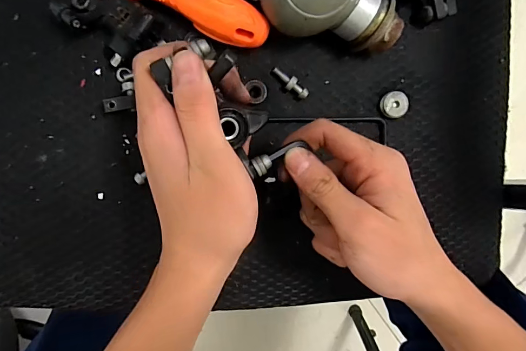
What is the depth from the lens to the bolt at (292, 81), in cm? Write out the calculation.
Edge pixels: (274, 67), (305, 99)
True size across the line of sight ≈ 3.5 cm
Apparent size = √((305 − 274)² + (99 − 67)²) = 45 px
Focal length ≈ 370 px
Depth = focal length × true size ÷ apparent size = 370 × 3.5 ÷ 45 = 28.8 cm
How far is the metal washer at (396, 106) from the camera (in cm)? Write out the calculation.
Edge pixels: (379, 104), (409, 104)
True size across the line of sight ≈ 2.5 cm
Apparent size = 409 − 379 = 30 px
Depth = focal length × true size ÷ apparent size = 370 × 2.5 ÷ 30 = 30.8 cm
